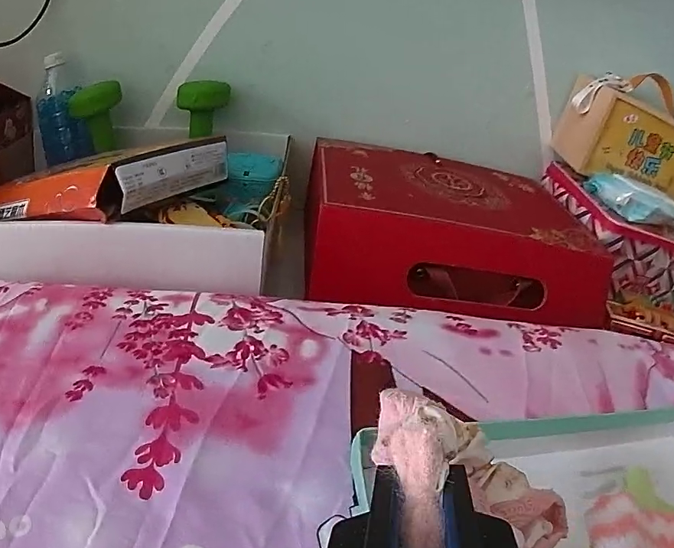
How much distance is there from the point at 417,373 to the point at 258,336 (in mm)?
111

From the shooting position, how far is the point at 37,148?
599mm

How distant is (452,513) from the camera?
87mm

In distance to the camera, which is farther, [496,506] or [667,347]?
[667,347]

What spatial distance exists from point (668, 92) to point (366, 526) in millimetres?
746

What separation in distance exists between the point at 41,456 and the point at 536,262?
45.7 cm

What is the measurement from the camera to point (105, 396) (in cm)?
25.1

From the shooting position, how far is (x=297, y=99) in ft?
2.026

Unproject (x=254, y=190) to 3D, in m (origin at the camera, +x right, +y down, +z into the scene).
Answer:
(-0.099, -0.100, 0.551)

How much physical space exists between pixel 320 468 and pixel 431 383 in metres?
0.102

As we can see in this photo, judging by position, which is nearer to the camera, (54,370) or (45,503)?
(45,503)

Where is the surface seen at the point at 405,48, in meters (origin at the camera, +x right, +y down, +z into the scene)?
(0.080, -0.311, 0.588)

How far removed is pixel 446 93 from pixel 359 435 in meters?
0.542

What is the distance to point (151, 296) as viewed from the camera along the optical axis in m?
0.348

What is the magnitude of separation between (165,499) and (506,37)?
661 millimetres

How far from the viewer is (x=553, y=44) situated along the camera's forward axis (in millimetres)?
575

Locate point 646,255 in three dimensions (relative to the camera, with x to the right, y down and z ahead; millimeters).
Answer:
(399, -40, 521)

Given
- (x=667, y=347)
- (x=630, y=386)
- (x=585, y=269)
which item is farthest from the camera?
(x=585, y=269)

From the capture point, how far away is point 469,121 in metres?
0.642

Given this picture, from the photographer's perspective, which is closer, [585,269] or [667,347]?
[667,347]

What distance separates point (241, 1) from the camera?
54.5 centimetres

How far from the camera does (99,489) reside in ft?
0.653

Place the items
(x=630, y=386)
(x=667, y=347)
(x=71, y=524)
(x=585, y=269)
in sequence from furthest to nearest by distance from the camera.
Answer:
1. (x=585, y=269)
2. (x=667, y=347)
3. (x=630, y=386)
4. (x=71, y=524)
